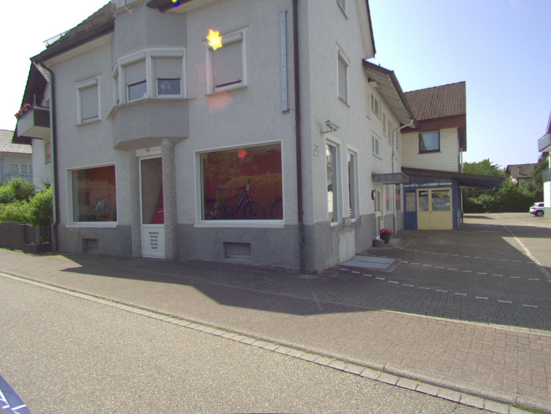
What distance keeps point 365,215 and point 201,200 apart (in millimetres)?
5571

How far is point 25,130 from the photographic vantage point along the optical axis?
2112 centimetres

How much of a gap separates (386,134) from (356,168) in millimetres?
6126

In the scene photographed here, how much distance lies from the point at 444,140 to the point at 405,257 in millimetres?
11771

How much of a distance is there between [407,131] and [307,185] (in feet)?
50.0

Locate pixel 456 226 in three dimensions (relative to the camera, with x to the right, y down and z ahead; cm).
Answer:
(1024, 109, 1986)

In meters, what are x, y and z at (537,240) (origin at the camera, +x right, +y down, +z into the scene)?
(11.82, 1.48, 15.97)

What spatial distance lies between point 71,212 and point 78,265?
3.09 meters

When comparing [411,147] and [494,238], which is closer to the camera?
[494,238]

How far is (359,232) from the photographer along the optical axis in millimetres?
10565

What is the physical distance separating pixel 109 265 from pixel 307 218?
221 inches

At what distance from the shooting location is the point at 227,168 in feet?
33.1

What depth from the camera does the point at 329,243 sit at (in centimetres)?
799

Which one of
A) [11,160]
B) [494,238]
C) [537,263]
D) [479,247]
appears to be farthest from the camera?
[11,160]

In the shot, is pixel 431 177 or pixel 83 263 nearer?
pixel 83 263

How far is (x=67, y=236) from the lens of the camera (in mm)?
11437

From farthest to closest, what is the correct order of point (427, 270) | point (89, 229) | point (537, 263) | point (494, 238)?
point (494, 238)
point (89, 229)
point (537, 263)
point (427, 270)

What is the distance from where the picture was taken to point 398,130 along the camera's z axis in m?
17.6

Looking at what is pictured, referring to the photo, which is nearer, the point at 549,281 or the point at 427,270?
the point at 549,281

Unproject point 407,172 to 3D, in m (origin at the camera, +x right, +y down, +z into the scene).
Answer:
(7.72, -1.97, 20.37)

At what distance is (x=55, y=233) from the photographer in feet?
38.1

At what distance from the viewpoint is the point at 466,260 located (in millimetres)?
10409

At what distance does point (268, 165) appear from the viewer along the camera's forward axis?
9854mm
